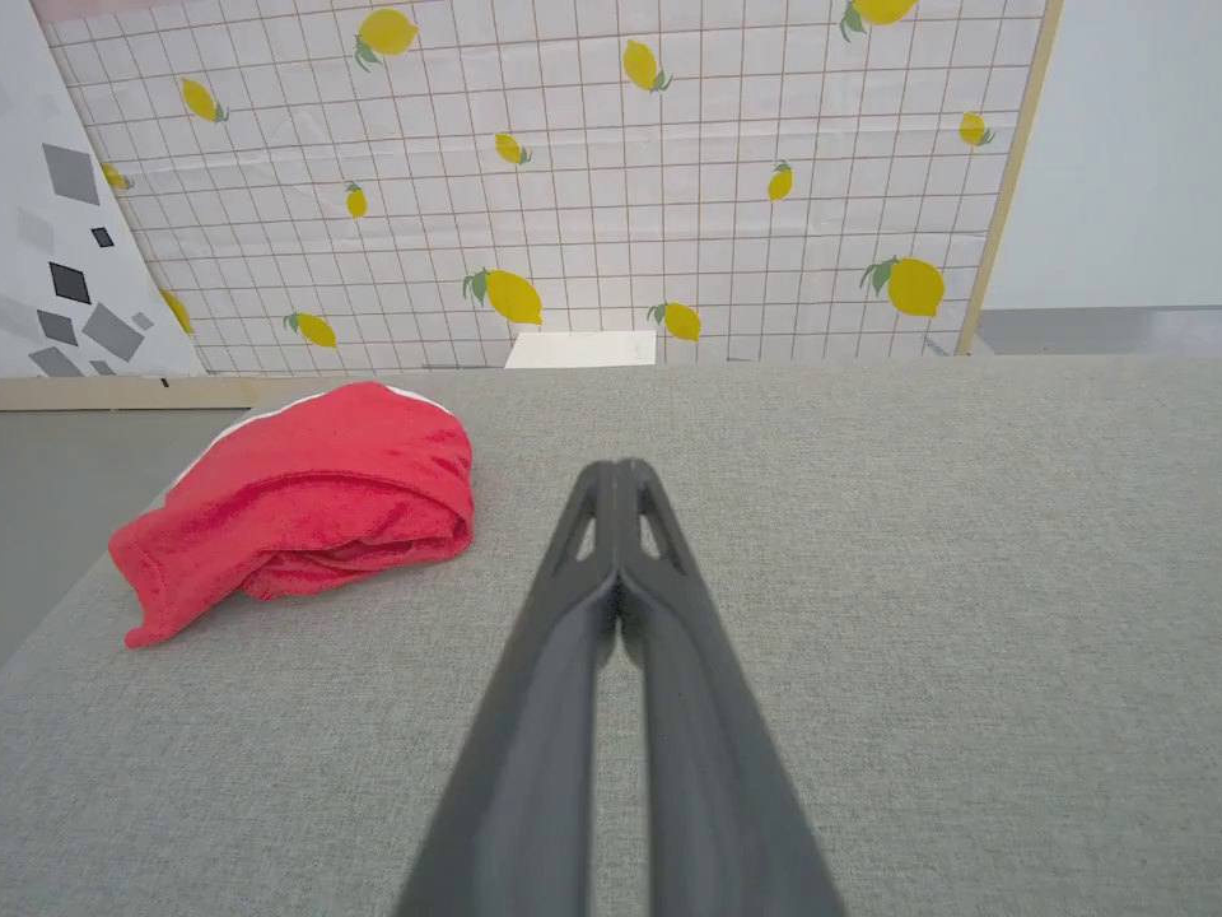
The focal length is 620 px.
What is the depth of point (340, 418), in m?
0.312
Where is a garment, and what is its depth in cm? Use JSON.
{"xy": [322, 498], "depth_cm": 27.3}
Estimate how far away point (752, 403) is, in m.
0.393
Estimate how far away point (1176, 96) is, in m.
0.855
